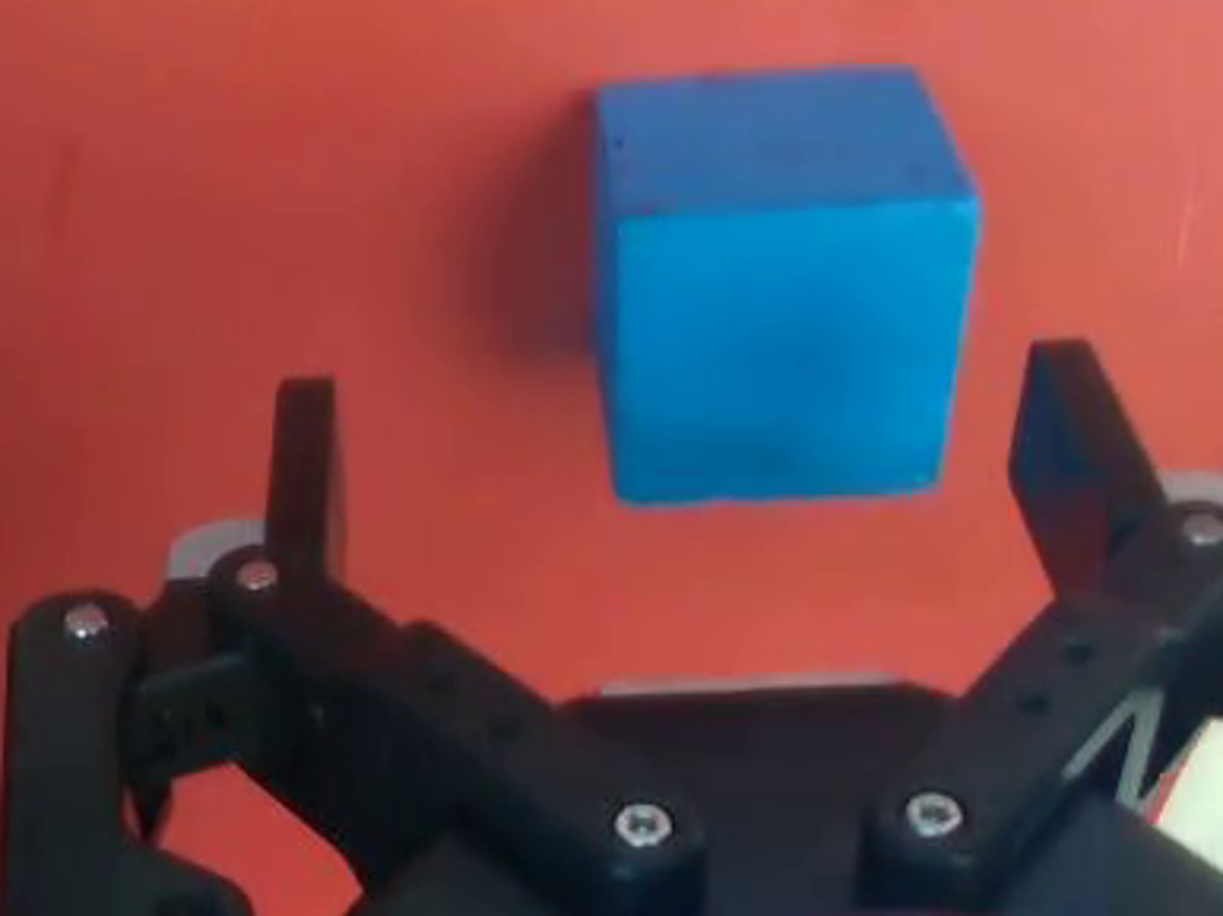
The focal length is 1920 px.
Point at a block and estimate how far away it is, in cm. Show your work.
Pixel: (784, 210)
Edge pixels: (601, 291), (972, 278)
Apparent size = √((972 - 601)² + (291 - 278)²) = 371 px
True size ≈ 5.0 cm
Distance from the camera = focal length × true size / apparent size = 1920 × 5.0 / 371 = 25.9 cm
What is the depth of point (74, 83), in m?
0.310
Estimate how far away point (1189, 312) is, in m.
0.332
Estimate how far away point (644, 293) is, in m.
0.266
